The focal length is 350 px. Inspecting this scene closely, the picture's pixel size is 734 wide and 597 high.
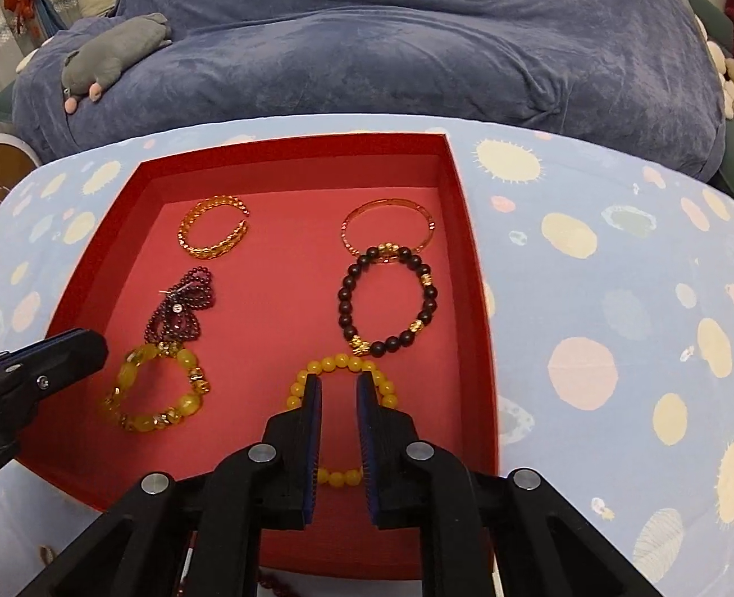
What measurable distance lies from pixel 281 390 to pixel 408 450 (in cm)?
11.1

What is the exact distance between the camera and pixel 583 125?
23.88 inches

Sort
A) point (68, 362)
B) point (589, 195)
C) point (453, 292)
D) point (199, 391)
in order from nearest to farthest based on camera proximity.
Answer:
point (68, 362), point (199, 391), point (453, 292), point (589, 195)

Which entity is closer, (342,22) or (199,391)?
(199,391)

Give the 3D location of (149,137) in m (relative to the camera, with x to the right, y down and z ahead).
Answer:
(-0.278, -0.212, 0.352)

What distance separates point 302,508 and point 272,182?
0.237m

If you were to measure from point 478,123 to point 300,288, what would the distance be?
0.825 ft

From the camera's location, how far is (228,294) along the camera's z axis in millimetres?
209

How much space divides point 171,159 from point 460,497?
0.282 meters

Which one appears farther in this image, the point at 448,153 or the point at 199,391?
the point at 448,153

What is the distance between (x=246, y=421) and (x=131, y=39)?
1.227m

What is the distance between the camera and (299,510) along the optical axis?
6.3 cm

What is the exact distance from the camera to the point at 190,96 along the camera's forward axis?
0.658 meters

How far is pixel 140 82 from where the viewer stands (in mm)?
656

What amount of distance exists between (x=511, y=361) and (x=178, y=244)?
242mm

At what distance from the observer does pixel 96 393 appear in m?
0.171

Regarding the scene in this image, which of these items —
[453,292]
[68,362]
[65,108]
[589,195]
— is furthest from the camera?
[65,108]

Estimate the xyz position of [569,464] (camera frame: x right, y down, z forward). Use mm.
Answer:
(107, 84, 144)

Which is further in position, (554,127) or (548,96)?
(554,127)

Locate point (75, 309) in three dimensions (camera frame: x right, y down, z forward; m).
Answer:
(-0.187, 0.007, 0.167)

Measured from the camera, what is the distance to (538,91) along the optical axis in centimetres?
58.5

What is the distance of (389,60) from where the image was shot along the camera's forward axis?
60.1 cm

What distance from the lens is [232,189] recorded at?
25.4 centimetres
